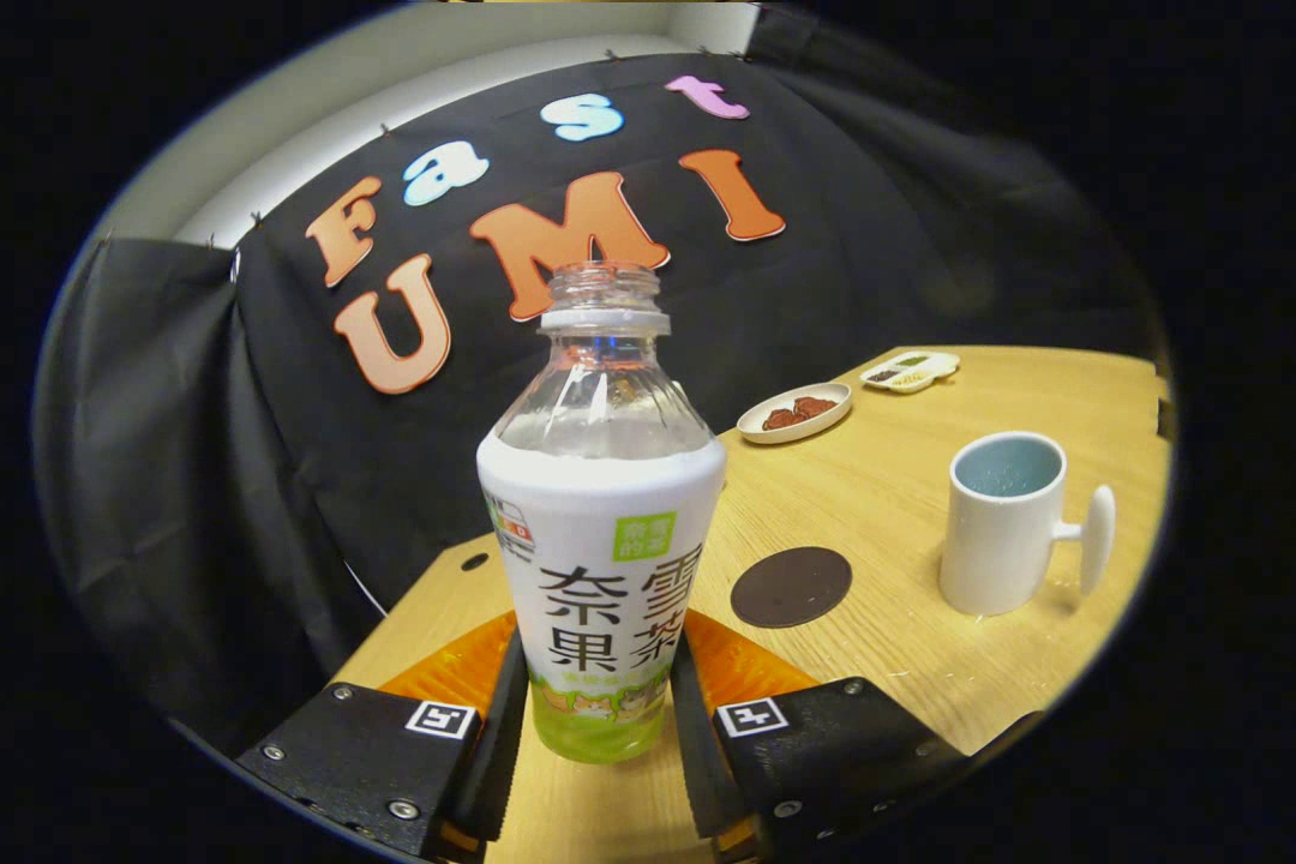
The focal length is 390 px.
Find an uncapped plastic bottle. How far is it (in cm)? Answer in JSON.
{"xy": [600, 540], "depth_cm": 7.4}
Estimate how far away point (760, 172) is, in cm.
63.8
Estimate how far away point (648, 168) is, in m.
0.640
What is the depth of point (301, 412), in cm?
75.7
